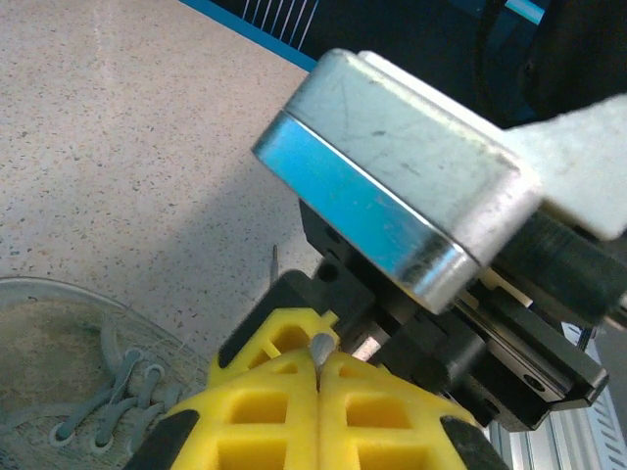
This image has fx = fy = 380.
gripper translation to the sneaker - left 10 cm, then down 6 cm, then forward 5 cm
